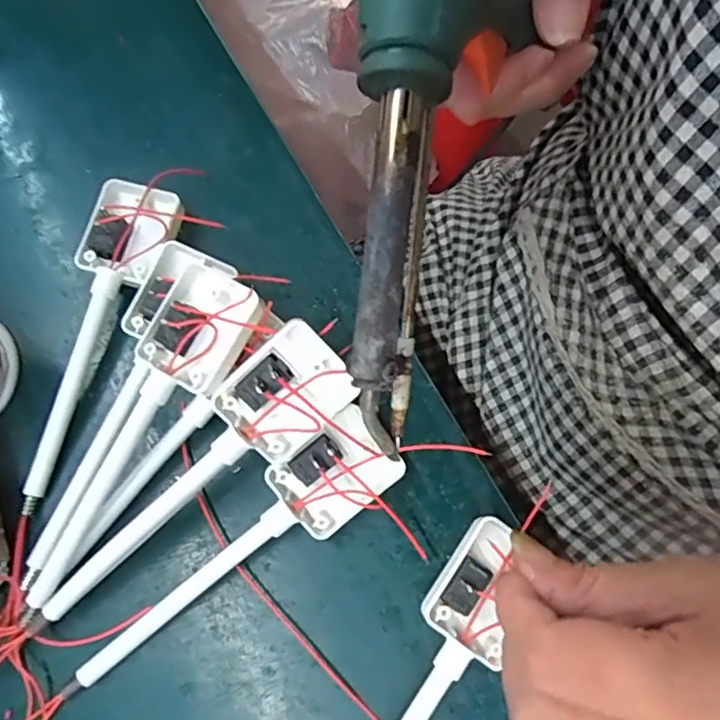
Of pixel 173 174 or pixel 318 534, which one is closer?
pixel 318 534

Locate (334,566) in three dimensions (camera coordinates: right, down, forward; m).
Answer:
(-0.011, 0.086, 0.241)

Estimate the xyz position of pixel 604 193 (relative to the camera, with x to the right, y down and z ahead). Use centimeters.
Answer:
(11.0, -7.5, 26.8)

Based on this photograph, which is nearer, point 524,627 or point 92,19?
point 524,627

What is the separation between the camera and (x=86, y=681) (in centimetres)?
22.7

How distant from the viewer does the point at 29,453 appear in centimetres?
26.1

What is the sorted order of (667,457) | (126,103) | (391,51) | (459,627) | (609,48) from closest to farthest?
(391,51), (459,627), (609,48), (667,457), (126,103)

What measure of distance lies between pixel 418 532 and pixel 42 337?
0.199m

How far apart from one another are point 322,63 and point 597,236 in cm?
38.4

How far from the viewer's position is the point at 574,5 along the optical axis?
0.211 meters

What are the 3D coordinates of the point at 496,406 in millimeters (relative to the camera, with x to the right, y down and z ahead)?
(83, 29, 356)

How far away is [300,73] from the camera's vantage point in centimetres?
60.6

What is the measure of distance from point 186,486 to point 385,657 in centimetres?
10.3

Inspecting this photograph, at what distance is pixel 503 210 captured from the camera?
38.7cm

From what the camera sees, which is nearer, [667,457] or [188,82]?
[667,457]

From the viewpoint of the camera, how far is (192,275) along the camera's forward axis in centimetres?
25.4

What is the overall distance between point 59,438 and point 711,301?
0.276 meters

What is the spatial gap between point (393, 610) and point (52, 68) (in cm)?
33.7

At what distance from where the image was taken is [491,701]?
0.220 metres

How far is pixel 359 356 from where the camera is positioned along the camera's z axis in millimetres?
174

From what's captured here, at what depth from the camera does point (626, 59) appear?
24.5cm

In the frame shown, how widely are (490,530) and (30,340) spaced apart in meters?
0.230

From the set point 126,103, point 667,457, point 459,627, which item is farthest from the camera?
point 126,103
